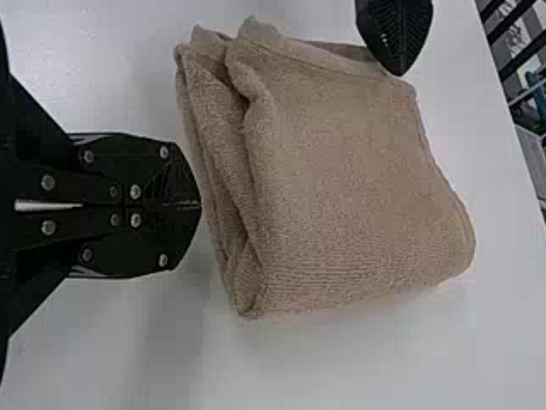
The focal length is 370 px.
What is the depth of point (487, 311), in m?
0.30
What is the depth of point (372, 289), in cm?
21.7
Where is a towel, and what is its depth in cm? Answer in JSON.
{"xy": [340, 226], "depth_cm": 21.4}
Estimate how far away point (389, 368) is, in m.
0.24
